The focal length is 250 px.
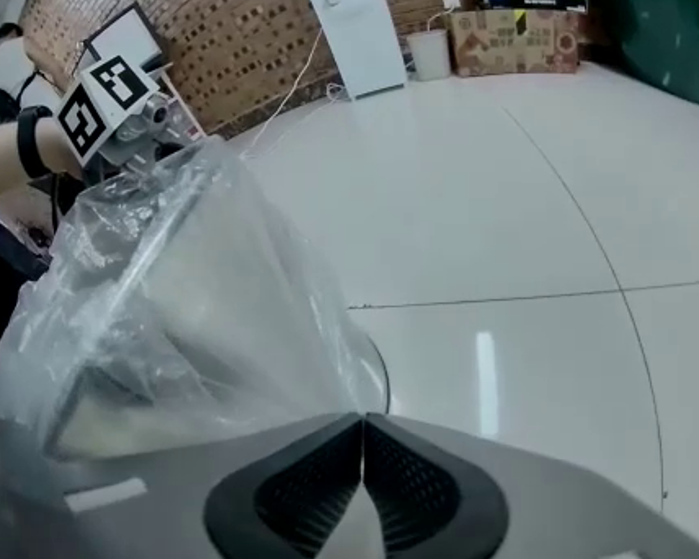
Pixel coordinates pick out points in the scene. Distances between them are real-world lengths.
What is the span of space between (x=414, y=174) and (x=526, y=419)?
1.767ft

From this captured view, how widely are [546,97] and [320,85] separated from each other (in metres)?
1.373

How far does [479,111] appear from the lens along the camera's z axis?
668mm

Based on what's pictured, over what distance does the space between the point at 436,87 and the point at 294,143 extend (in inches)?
27.36

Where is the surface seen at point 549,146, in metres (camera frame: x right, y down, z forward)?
(0.492, -0.343, 0.467)

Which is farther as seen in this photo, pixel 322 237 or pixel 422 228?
pixel 322 237

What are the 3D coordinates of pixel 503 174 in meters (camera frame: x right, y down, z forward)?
(0.331, -0.234, 0.458)

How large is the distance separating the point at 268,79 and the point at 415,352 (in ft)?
6.559

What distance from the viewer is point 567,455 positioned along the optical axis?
17.4 cm

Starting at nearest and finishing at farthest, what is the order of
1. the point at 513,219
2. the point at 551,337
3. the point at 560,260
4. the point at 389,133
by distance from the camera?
the point at 551,337
the point at 560,260
the point at 513,219
the point at 389,133

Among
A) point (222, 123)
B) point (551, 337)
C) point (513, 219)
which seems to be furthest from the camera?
point (222, 123)

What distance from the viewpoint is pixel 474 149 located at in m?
0.543

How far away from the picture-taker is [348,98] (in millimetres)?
1210

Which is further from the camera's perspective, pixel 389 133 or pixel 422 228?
pixel 389 133

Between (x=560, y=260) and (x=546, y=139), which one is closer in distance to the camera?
(x=560, y=260)

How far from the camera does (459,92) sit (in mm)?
823

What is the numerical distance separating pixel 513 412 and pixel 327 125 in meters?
1.197

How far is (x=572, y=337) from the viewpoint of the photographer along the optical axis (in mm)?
244

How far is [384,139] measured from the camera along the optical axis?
0.727 meters

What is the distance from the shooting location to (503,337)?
0.927ft

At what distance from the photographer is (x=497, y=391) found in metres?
0.249

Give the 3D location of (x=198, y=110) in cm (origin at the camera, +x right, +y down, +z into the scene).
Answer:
(-123.8, -138.4, 163.8)

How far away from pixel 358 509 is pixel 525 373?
0.859ft
